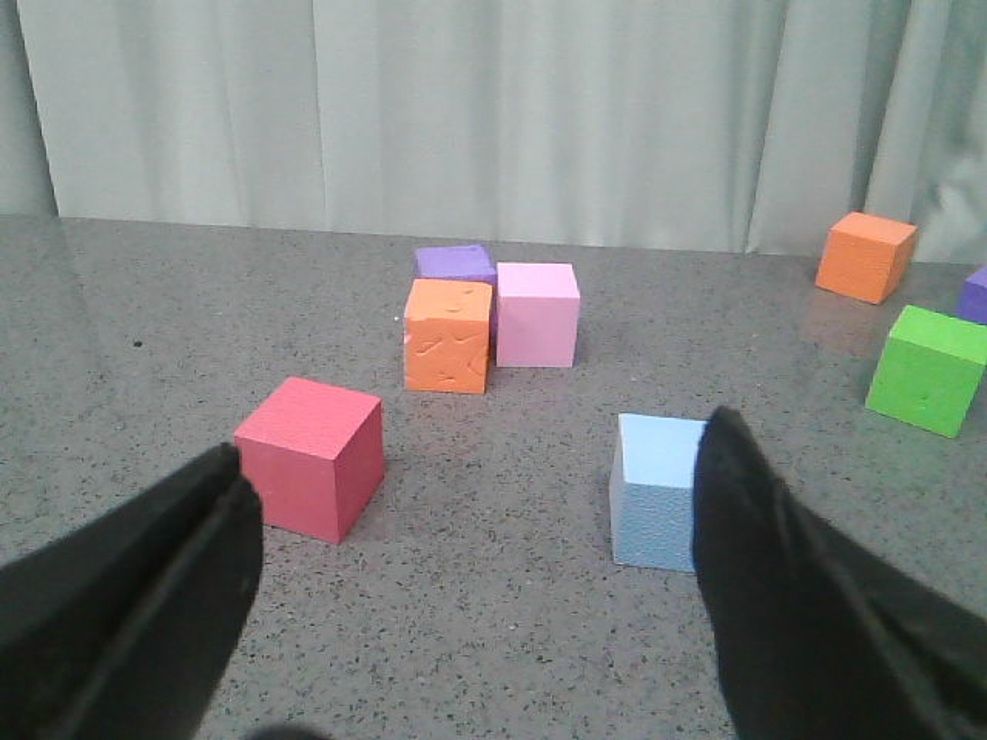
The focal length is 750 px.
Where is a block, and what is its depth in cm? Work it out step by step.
Location: (310, 443)
Edge pixels: (287, 529), (328, 386)
Size in the image = √((328 - 287)² + (529 - 386)²) = 149 px
Real size ≈ 8.3 cm
Distance from the camera = focal length × real size / size in the image = 750 × 8.3 / 149 = 41.8 cm
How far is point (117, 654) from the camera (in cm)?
7.3
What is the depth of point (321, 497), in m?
0.406
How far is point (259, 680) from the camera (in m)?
0.350
